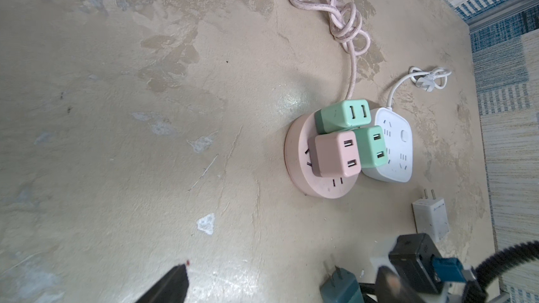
To centre the white power strip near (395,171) in the next shot, should the wrist yaw left or right?

right

If the camera fired its flash, would the plug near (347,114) catch more of that light than the white power strip?

yes

If both were the same real size, which would look smaller in the photo: the white power strip or the plug?

the white power strip

Which direction, right or left, would a camera pan that heads away from the white power strip?

left

